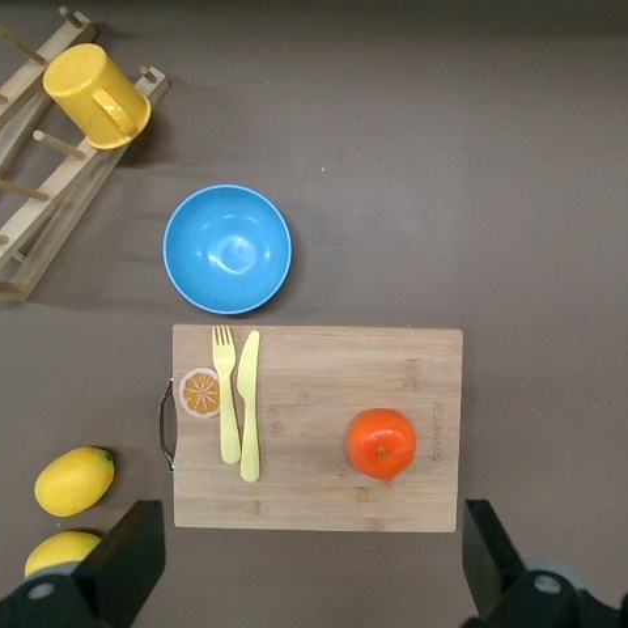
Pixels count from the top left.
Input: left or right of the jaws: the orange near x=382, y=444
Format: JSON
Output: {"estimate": "right"}
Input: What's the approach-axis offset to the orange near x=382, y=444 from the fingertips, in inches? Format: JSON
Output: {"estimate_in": 13.8}
